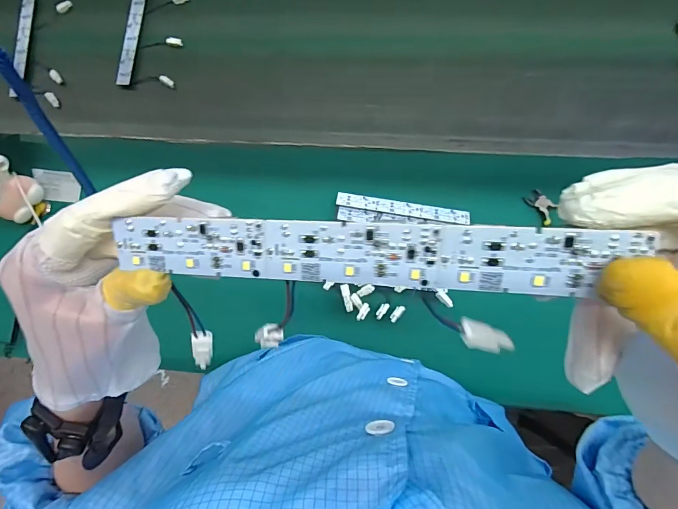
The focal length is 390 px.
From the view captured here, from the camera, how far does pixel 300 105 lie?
0.631 m

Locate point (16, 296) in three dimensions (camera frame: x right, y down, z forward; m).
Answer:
(-0.141, 0.018, 0.154)

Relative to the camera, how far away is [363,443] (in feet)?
0.786

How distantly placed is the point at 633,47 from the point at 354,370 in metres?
0.653

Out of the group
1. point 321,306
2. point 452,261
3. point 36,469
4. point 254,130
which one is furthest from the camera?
point 254,130

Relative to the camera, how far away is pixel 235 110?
24.64 inches

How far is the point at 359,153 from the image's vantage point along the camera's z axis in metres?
0.577

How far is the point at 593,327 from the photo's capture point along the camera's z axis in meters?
0.163

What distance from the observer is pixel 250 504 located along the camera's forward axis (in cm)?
18.8

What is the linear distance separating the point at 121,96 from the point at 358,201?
17.45 inches

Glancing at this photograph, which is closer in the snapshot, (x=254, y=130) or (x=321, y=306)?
(x=321, y=306)

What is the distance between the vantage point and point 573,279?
0.142 metres

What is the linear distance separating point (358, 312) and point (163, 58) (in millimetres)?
530

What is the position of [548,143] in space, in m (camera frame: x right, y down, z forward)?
(0.298, -0.161, 0.603)

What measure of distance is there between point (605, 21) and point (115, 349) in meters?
0.822

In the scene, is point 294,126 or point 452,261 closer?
point 452,261

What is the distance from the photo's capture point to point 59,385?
0.180 meters

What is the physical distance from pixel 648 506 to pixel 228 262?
12.18 inches

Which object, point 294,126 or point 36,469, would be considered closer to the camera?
point 36,469

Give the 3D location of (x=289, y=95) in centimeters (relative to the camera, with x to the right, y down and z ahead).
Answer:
(-8.3, -25.9, 62.9)

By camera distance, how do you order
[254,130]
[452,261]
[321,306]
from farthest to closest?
[254,130]
[321,306]
[452,261]

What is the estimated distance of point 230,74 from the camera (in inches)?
24.71

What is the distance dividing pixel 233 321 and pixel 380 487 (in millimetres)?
328
